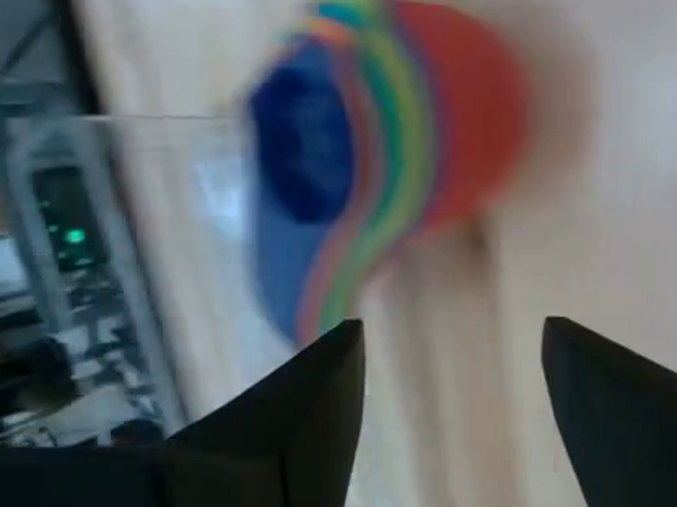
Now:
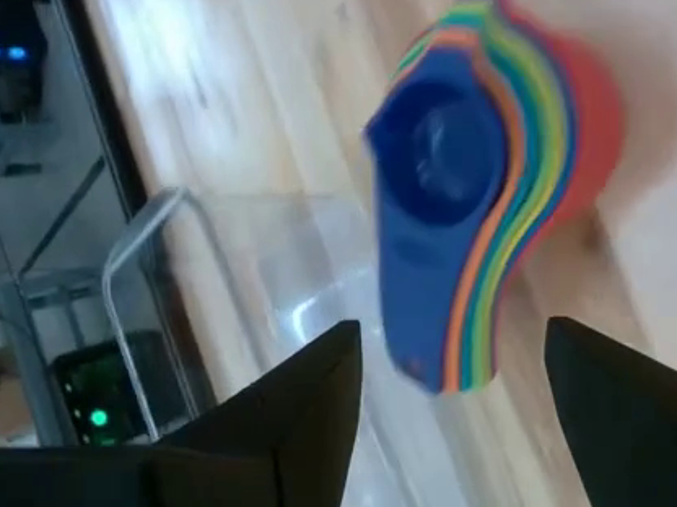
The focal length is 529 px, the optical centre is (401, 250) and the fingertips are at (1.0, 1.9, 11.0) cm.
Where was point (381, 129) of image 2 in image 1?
[258, 104]
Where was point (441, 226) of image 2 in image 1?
[298, 220]
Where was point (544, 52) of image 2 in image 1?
[417, 58]
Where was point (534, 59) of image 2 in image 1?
[406, 69]
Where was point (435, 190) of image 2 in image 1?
[302, 179]
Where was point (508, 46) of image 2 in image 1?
[377, 49]
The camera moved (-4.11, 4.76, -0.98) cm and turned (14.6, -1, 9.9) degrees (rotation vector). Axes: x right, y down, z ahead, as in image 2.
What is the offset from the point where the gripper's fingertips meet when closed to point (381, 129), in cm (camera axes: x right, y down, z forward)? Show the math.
Same point in image 1: (258, 104)
Lens distortion: small
Without the rotation = (258, 104) rotated by (-14.6, 1, -9.9) degrees = (261, 267)
Disparity in y = 267 − 129 = 138 px
Pixels from centre = 267 − 250 = 17 px
Depth = (focal length × move down − pixels from centre × move ahead) ÷ disparity = (529 × 4.76 − 17 × (-0.98)) ÷ 138 = (2518.04 − (-16.66)) ÷ 138 = 2534.7 ÷ 138 = 18.4 cm
Right of the camera = (x − centre x) × depth ÷ focal length = (381 − 401) × 18.4 ÷ 529 = -0.7 cm
Down from the camera = (y − centre y) × depth ÷ focal length = (129 − 250) × 18.4 ÷ 529 = -4.2 cm
From the fingertips = (right, down, depth) − fingertips = (-0.7, -4.2, 18.4) − (1.0, 1.9, 11.0) = (-1.7, -6.1, 7.4) cm
Is that point where the fingertips would close? no
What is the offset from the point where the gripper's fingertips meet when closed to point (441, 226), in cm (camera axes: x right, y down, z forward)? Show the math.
Same point in image 1: (298, 220)
Lens distortion: small
Without the rotation = (298, 220) rotated by (-14.6, 1, -9.9) degrees = (313, 373)
Disparity in y = 373 − 226 = 147 px
Pixels from centre = 373 − 250 = 123 px
Depth = (focal length × move down − pixels from centre × move ahead) ÷ disparity = (529 × 4.76 − 123 × (-0.98)) ÷ 147 = (2518.04 − (-120.54)) ÷ 147 = 2638.58 ÷ 147 = 17.9 cm
Right of the camera = (x − centre x) × depth ÷ focal length = (441 − 401) × 17.9 ÷ 529 = 1.4 cm
Down from the camera = (y − centre y) × depth ÷ focal length = (226 − 250) × 17.9 ÷ 529 = -0.8 cm
From the fingertips = (right, down, depth) − fingertips = (1.4, -0.8, 17.9) − (1.0, 1.9, 11.0) = (0.4, -2.7, 6.9) cm
Is that point where the fingertips would close? no
